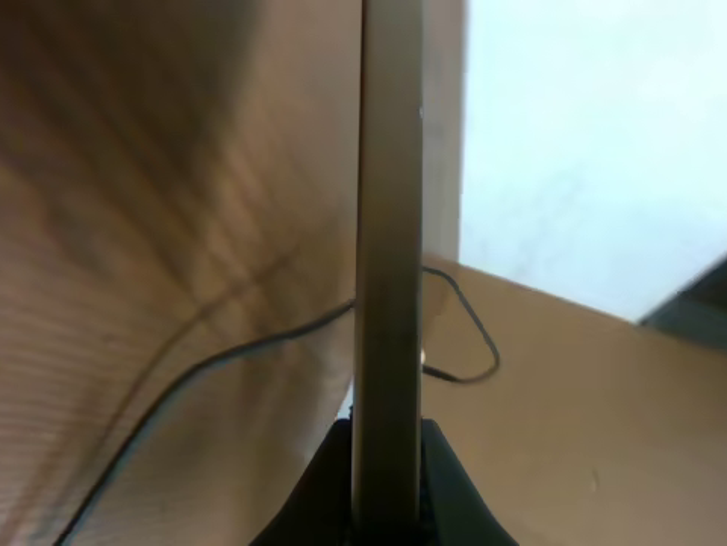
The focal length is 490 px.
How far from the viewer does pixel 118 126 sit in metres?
0.149

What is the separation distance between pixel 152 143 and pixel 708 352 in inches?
38.68

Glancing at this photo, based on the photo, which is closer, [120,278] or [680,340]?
[120,278]

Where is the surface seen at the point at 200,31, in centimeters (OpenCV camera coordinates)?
(-5.4, -8.0, 16.5)

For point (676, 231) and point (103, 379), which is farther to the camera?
point (676, 231)

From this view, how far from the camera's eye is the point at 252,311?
0.873 feet

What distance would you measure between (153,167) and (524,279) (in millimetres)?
862

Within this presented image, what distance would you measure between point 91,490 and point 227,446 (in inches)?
4.16

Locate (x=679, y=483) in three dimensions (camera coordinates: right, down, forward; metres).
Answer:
(0.529, 0.351, 0.788)

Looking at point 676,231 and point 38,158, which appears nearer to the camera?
point 38,158

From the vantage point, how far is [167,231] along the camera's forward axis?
0.184m

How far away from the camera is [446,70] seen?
43.9 cm

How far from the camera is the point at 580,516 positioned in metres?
0.815

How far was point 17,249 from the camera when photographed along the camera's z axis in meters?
0.134

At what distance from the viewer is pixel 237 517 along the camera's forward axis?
351 millimetres

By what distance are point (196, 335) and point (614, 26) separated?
389 mm

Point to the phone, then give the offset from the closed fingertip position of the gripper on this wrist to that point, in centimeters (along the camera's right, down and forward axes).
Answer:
[390, 228], offset (-0.1, -4.0, -2.9)

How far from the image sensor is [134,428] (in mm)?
207
